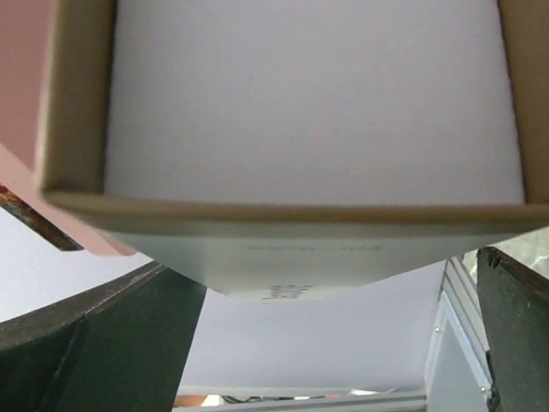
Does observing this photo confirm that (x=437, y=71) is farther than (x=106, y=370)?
No

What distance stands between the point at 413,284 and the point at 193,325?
1.993 ft

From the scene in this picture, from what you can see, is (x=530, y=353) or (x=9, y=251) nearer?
(x=530, y=353)

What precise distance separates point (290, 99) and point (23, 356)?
0.054 m

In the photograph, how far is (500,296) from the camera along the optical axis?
0.113 metres

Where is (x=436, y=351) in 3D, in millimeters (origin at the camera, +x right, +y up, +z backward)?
(254, -229, -721)

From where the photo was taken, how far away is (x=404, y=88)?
64 millimetres

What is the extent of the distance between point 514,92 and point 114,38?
0.055m

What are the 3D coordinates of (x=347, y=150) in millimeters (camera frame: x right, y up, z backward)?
(10, 7, -61)

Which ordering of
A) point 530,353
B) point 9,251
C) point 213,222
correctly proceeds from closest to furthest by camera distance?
point 213,222 < point 530,353 < point 9,251

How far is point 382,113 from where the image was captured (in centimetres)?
6.3

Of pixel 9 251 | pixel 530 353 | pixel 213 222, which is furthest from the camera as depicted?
pixel 9 251

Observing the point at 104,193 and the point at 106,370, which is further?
the point at 106,370

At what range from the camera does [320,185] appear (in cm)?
6.0

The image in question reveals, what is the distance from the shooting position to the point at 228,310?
745 millimetres

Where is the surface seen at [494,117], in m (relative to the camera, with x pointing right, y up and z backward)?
(0.031, 0.013, -0.063)

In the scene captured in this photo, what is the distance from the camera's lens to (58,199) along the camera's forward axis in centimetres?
5.2

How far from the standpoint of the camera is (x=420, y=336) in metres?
0.751

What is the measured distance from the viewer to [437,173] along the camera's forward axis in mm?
61

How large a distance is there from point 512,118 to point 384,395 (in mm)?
825

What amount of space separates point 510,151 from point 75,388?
0.265ft

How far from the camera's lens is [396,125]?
0.205 feet
